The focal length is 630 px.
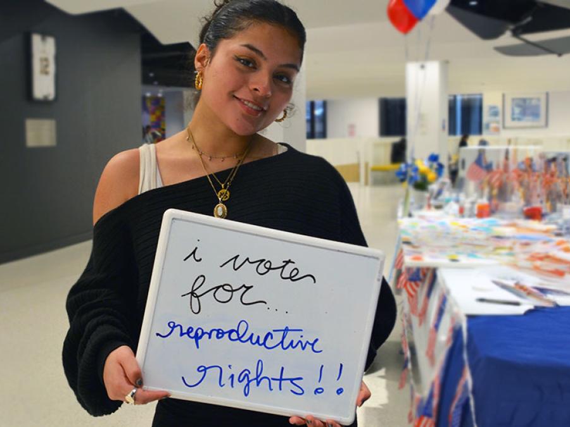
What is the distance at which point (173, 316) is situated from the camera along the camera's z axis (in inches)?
24.1

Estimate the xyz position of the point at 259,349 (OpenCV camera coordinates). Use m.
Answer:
(-0.03, 0.14, 0.63)

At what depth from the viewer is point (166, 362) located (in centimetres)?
62

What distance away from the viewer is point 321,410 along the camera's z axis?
2.12 feet

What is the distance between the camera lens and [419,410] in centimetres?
182

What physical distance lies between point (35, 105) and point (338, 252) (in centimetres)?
63

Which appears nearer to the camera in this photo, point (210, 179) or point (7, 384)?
point (210, 179)

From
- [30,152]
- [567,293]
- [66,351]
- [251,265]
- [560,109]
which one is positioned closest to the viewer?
[251,265]

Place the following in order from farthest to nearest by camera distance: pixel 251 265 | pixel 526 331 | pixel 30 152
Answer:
pixel 526 331
pixel 30 152
pixel 251 265

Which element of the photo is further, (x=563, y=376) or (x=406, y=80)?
(x=406, y=80)

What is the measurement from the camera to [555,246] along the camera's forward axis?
7.86 feet

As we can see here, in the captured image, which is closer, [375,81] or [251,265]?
[251,265]

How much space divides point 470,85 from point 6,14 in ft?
7.96

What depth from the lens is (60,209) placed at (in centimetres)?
87

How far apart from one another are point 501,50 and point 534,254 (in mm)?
2515

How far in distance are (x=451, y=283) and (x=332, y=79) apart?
2.79 ft

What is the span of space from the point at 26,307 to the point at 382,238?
920mm

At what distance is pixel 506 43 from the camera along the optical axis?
4691 mm

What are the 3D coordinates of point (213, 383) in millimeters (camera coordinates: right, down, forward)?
(-73, 172, 630)

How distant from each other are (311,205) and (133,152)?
0.22 metres

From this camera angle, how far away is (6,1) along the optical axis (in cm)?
109

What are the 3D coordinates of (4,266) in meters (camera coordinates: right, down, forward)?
(-0.82, 0.15, 1.80)

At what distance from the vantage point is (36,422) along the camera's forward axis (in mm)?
1998
